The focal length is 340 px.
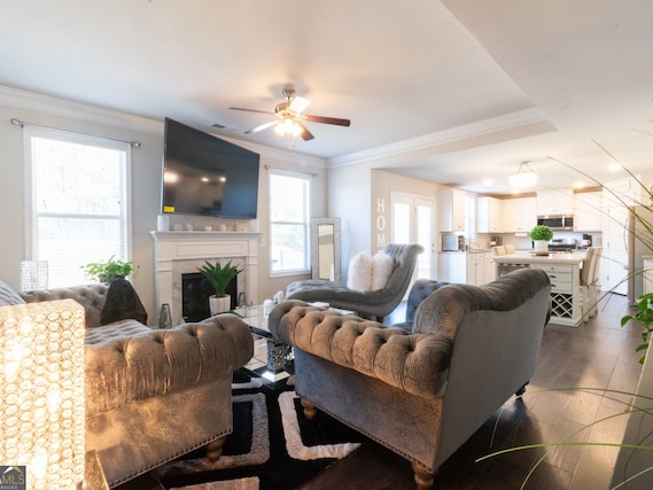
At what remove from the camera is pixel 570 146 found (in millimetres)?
4312

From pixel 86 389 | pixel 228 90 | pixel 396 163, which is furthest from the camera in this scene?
pixel 396 163

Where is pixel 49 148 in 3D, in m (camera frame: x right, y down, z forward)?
(-2.84, -0.99, 3.47)

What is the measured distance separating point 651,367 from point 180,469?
2.05 metres

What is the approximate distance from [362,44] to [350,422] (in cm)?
251

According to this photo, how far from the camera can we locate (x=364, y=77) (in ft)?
9.90

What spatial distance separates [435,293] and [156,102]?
3444 millimetres

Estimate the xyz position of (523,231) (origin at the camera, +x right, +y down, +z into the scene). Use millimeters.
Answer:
(4801, -333, 8459)

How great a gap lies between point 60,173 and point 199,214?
1.42 meters

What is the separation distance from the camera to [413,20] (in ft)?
7.42

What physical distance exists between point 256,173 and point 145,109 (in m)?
1.51

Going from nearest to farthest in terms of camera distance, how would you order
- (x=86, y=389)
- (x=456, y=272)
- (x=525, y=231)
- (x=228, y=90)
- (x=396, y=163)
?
(x=86, y=389) < (x=228, y=90) < (x=396, y=163) < (x=456, y=272) < (x=525, y=231)

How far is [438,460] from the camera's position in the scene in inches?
60.9

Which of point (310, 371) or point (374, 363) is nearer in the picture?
point (374, 363)

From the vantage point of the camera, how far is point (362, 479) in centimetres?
169

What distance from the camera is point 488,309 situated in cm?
158

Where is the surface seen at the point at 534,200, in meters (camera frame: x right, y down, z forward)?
(4.98, -1.07, 8.34)

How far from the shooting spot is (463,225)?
7.31 m

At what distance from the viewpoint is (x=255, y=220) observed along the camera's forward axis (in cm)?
499

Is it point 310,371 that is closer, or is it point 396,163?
point 310,371

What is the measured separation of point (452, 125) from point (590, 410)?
10.6ft

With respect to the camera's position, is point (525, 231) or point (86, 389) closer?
point (86, 389)

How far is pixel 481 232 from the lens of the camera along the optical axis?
27.4ft
